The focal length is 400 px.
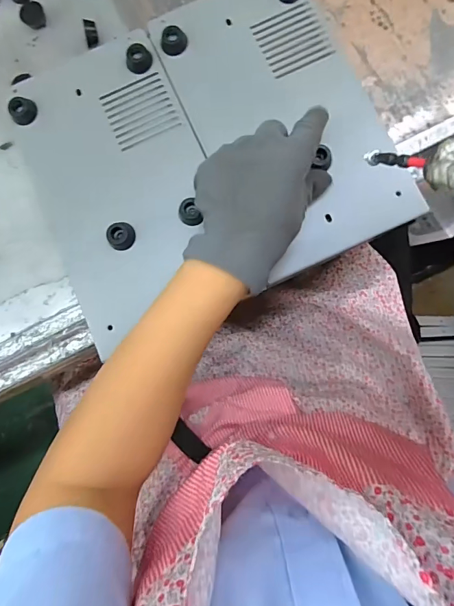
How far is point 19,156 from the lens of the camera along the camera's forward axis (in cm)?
36.6

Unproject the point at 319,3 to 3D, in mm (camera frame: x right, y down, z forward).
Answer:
(91, -296, 361)

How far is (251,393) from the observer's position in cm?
40.4

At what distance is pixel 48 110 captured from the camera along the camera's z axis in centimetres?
35.3

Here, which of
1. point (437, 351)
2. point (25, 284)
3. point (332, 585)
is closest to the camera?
point (332, 585)

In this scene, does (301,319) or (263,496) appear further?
(301,319)

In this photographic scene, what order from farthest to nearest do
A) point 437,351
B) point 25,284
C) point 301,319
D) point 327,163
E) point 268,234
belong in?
1. point 437,351
2. point 301,319
3. point 25,284
4. point 327,163
5. point 268,234

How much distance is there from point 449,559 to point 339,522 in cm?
4.8

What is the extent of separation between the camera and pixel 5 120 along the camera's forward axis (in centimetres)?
36.7

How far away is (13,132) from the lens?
0.36 metres

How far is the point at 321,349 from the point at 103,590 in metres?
0.33

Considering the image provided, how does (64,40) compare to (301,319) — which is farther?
(301,319)

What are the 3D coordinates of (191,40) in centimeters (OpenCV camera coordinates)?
(-3.3, -24.8, 34.5)

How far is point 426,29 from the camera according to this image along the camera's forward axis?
1.171 ft

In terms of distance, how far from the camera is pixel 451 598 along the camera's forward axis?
0.18 m

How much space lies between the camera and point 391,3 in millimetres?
359

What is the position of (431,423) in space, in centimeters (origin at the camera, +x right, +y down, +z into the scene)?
(21.0, 11.9, 43.0)

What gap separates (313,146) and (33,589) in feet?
1.02

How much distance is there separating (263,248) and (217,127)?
147 mm

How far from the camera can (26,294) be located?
370 millimetres

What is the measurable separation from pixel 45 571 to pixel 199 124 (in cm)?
33.6

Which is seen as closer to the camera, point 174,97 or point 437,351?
point 174,97

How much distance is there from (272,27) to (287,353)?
1.120 ft
